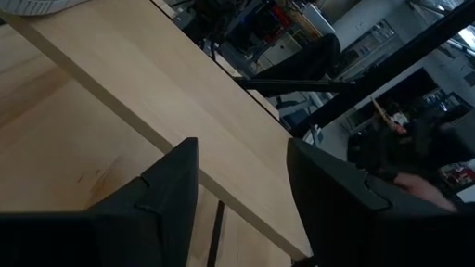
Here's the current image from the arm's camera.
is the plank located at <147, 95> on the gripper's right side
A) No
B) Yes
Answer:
A
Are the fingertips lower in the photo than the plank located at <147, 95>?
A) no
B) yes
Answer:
B
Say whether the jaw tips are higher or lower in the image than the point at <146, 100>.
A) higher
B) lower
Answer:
B
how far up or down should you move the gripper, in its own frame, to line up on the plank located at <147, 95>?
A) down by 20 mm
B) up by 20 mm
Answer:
A
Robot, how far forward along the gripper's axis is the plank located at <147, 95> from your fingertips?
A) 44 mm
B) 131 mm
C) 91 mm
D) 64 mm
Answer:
B
